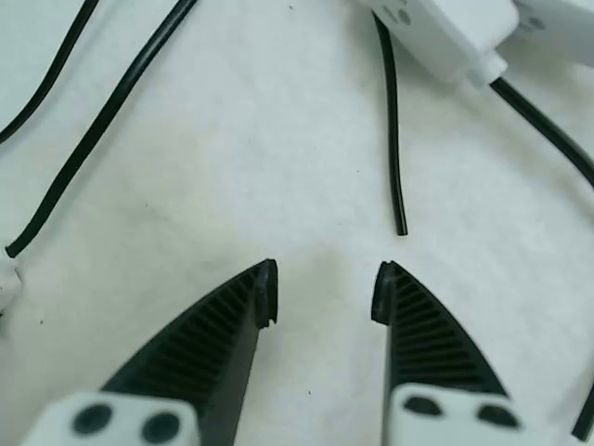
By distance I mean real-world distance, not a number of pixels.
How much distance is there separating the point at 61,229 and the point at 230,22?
0.112m

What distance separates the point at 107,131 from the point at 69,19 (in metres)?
0.054

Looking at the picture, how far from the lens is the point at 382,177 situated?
15.3 centimetres

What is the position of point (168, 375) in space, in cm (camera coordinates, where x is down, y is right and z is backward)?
(3.1, -2.8, -8.5)

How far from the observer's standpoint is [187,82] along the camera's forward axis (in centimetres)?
17.0

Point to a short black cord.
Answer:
[392,130]

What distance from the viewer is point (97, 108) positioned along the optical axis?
0.178 metres

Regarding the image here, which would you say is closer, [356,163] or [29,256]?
[356,163]

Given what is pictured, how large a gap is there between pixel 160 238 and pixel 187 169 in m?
0.030

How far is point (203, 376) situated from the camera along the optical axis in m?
0.086

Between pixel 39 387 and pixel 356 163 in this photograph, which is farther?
pixel 39 387

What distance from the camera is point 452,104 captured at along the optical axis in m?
0.148

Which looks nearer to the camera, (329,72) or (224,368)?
(224,368)

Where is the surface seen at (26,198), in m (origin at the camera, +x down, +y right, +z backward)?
(-0.011, -0.122, -0.184)

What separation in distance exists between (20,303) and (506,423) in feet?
0.638

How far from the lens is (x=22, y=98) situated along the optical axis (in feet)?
0.612

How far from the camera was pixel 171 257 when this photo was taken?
0.556ft

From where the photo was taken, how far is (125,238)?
174 mm
